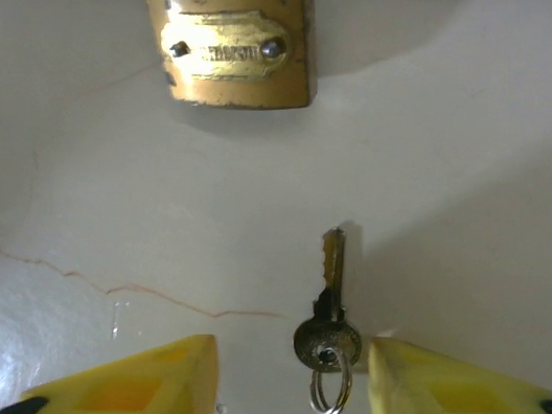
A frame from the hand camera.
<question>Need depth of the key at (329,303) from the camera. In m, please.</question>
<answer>0.092 meters</answer>
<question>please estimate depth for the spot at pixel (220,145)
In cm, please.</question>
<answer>9.4 centimeters</answer>
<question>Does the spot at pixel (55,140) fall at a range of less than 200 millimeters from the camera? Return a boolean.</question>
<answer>true</answer>
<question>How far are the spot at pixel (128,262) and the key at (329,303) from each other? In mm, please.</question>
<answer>53 millimeters</answer>
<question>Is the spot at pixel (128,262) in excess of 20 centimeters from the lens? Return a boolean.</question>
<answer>false</answer>
